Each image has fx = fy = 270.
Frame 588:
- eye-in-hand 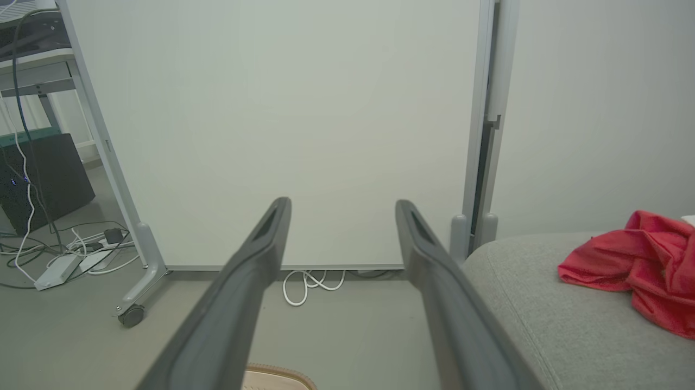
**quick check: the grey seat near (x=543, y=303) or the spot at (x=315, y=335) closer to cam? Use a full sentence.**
When the grey seat near (x=543, y=303) and the spot at (x=315, y=335) are compared by distance to the camera, the closer is the grey seat near (x=543, y=303).

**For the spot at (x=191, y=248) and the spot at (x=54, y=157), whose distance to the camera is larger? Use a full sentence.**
Of the spot at (x=191, y=248) and the spot at (x=54, y=157), the one sitting further away is the spot at (x=54, y=157).

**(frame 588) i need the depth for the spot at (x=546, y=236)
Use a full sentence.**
The spot at (x=546, y=236) has a depth from the camera of 0.426 m.

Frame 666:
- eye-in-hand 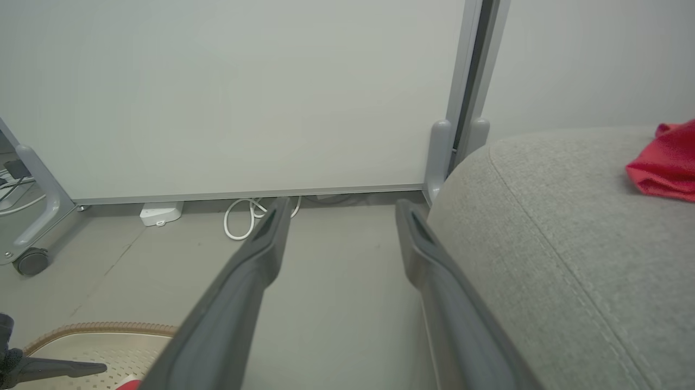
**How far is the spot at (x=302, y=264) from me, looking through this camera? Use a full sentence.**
The spot at (x=302, y=264) lies at roughly 0.579 m from the camera.

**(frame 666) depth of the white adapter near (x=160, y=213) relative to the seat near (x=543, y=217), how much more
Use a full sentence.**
Seen from the camera, the white adapter near (x=160, y=213) lies further off than the seat near (x=543, y=217) by about 0.512 m.

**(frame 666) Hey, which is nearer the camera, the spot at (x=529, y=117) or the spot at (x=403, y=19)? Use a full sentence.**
Between the spot at (x=529, y=117) and the spot at (x=403, y=19), the one more in the foreground is the spot at (x=403, y=19).

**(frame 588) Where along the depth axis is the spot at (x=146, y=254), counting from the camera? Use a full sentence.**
The spot at (x=146, y=254) lies at roughly 0.849 m from the camera.

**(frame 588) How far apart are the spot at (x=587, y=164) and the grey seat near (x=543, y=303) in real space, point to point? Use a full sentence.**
The distance from the spot at (x=587, y=164) to the grey seat near (x=543, y=303) is 0.547 m.

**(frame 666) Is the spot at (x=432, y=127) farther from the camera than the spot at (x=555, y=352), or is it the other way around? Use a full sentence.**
For the spot at (x=432, y=127) versus the spot at (x=555, y=352), the deeper object is the spot at (x=432, y=127).

